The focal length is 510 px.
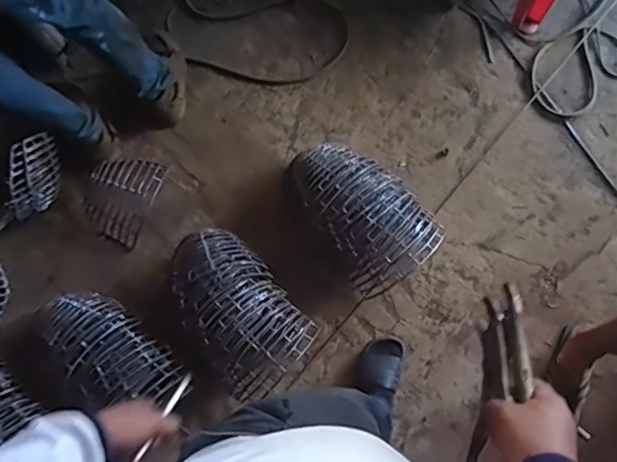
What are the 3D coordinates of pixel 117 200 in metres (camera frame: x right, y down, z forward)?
(-0.499, -0.084, 1.422)

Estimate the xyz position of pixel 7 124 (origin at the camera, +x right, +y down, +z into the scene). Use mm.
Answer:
(-830, -300, 1521)

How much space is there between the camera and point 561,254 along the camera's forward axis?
129.2cm

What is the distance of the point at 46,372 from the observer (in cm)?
120.3

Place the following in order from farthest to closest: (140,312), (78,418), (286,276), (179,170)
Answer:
(286,276)
(179,170)
(140,312)
(78,418)

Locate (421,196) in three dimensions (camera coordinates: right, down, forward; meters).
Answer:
(0.314, -0.097, 1.376)

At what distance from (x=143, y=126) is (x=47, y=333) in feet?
2.003

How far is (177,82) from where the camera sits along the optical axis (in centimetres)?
149.1

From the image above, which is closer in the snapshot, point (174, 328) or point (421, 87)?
point (174, 328)

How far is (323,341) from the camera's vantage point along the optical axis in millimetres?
1322

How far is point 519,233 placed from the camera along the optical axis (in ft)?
4.361

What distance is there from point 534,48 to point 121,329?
4.547ft

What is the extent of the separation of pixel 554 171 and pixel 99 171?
1.250 m

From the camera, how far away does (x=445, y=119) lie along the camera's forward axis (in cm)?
144.5

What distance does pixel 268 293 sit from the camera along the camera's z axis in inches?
49.75

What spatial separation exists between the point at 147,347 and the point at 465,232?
0.847 m

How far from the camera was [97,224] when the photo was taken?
143.7cm

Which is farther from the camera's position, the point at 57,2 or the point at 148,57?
the point at 148,57

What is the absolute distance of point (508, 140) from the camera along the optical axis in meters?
1.402

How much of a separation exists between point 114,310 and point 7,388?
260 mm

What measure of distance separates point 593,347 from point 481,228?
411mm

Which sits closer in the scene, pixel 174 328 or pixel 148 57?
pixel 174 328

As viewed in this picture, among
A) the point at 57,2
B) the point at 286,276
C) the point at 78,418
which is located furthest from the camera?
the point at 286,276
